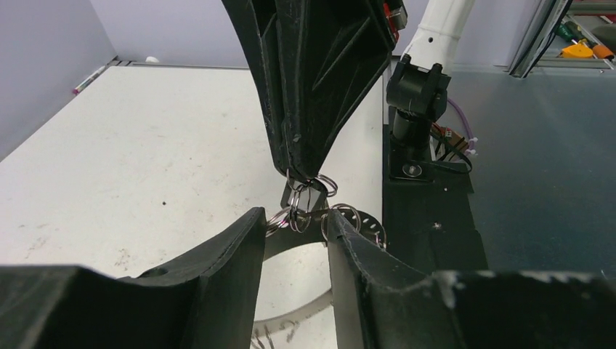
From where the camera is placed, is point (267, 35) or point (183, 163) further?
point (183, 163)

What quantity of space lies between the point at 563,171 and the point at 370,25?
1.735 feet

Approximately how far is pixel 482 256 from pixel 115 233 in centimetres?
51.8

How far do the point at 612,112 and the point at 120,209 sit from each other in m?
0.905

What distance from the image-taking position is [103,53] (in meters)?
0.852

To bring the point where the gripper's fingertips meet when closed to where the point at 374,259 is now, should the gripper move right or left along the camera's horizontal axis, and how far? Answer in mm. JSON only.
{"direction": "right", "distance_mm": 24}

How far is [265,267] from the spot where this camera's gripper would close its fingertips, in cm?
28.8

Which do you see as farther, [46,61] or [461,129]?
[46,61]

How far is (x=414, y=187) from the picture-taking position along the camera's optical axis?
1.611ft

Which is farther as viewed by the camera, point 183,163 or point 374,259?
point 183,163

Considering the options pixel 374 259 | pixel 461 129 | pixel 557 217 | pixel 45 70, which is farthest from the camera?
pixel 45 70

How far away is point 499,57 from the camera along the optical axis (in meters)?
0.716

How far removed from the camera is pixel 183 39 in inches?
32.37

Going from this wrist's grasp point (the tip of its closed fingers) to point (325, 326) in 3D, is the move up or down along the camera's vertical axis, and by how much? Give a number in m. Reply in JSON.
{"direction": "down", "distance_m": 0.153}

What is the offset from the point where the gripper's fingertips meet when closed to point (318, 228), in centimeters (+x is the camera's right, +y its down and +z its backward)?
(1.1, 0.7, -0.3)

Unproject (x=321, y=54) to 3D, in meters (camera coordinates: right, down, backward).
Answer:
(0.006, -0.053, -0.133)

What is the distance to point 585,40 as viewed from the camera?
811 mm

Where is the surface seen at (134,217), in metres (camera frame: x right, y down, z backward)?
(-0.266, 0.060, -0.483)

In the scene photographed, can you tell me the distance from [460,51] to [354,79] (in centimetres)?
70.8

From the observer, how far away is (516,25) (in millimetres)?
664

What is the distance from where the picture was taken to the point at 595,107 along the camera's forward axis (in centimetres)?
61.2

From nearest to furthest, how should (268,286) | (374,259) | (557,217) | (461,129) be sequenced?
1. (374,259)
2. (268,286)
3. (557,217)
4. (461,129)

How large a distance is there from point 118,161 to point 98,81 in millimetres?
341

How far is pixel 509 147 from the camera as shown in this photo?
546mm

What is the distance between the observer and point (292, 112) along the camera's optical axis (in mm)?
131

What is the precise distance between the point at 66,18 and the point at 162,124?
39.4 cm

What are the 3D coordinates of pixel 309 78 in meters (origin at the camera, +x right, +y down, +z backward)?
(0.001, -0.041, -0.129)
